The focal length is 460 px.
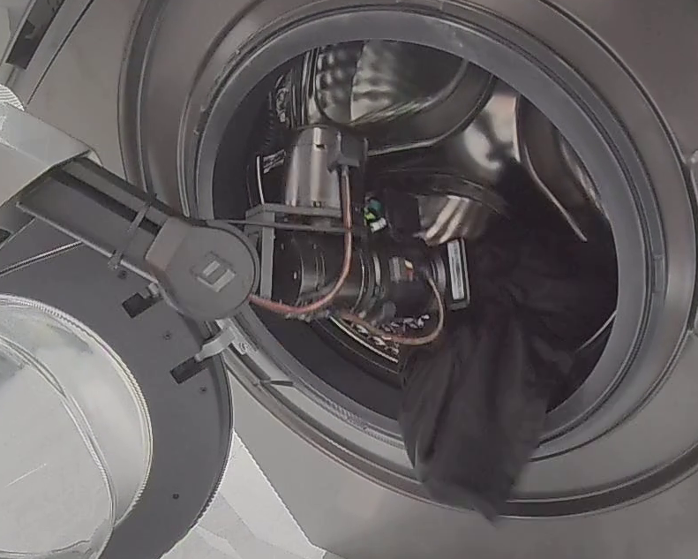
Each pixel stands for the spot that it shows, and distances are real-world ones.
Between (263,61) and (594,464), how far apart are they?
0.323 meters

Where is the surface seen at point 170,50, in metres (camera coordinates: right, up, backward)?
(-0.106, 0.152, -0.279)

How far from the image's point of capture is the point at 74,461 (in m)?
0.305

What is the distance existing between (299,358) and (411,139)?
0.959 feet

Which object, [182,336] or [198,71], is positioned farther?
[182,336]

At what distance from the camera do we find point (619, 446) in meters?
0.267

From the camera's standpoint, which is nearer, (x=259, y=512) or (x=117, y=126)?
(x=117, y=126)

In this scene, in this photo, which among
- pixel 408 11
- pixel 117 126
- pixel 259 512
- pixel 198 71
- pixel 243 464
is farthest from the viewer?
pixel 243 464

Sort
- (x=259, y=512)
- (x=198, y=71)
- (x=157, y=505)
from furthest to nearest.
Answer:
(x=259, y=512) > (x=157, y=505) > (x=198, y=71)

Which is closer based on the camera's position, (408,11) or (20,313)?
(408,11)

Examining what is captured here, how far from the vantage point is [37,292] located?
1.091 ft

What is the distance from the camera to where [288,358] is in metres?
0.411

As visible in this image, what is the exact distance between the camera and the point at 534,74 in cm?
20.0

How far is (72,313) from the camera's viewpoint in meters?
0.347

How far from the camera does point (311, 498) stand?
0.541 metres

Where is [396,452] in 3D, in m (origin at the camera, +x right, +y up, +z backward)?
(0.047, -0.154, -0.402)

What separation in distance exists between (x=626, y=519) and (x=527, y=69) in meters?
0.295

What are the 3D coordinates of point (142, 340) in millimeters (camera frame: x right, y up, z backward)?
(-179, -48, -375)

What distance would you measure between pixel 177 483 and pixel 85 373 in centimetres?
15.6

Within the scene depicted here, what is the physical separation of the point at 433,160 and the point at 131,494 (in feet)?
1.596

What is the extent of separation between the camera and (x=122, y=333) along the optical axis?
367 mm

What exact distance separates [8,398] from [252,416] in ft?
0.864

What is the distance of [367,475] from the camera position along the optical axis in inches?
17.24
